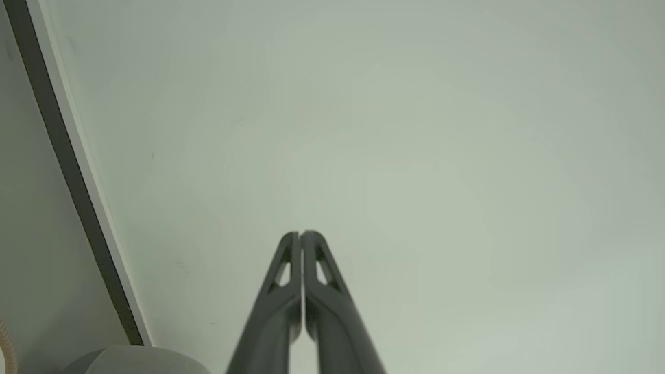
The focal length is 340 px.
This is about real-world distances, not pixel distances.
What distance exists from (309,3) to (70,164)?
55.5cm

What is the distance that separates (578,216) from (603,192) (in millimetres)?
64

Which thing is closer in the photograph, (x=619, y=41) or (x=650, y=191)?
(x=619, y=41)

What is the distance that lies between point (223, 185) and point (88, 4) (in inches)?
14.95

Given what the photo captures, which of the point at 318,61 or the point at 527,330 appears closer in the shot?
the point at 318,61

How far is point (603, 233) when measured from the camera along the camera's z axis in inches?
30.74

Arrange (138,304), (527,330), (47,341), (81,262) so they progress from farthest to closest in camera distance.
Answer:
1. (527,330)
2. (138,304)
3. (81,262)
4. (47,341)

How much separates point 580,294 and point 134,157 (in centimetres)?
109.1

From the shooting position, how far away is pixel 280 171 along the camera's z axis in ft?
2.21

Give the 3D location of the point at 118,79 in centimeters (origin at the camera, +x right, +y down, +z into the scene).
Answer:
(-38.2, -19.6, 57.0)

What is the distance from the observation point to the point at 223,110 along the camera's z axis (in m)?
0.61

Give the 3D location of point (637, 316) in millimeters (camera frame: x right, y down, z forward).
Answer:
(805, 343, 906)

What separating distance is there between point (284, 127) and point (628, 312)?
3.296 ft

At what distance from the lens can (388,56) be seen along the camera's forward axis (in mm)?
597

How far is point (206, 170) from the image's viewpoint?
0.66 m

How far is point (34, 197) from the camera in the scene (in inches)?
21.87

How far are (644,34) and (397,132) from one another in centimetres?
42.9

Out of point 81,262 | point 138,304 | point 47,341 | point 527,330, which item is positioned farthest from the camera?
point 527,330

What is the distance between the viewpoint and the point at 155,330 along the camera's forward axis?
2.818 feet

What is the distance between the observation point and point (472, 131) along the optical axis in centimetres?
66.6

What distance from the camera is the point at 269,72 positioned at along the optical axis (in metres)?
0.59

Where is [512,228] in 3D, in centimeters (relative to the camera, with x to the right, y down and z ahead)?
(39.3, 9.3, 76.8)

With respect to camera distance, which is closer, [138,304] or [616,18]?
[616,18]
